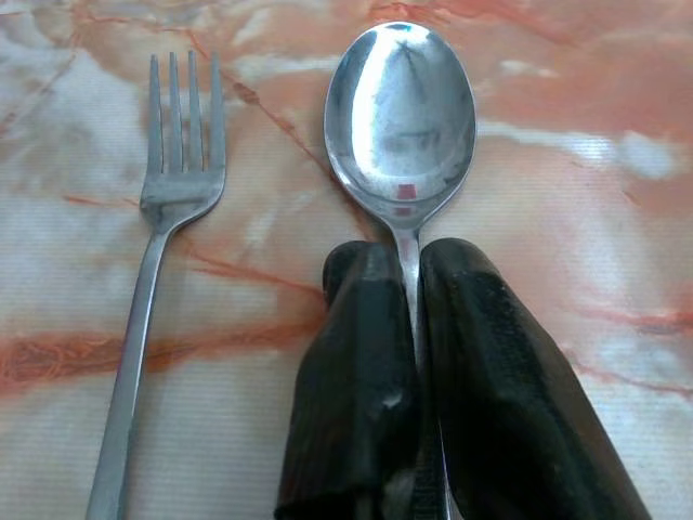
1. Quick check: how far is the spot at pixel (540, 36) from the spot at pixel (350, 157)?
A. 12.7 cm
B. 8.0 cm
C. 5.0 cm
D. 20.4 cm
B
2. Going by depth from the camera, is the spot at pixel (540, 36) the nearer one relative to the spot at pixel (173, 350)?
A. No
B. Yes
A
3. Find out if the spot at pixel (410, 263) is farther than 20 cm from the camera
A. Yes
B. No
B
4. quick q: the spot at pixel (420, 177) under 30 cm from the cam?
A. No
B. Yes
B
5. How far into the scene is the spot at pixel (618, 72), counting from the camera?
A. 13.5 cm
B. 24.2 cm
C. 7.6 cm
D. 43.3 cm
A
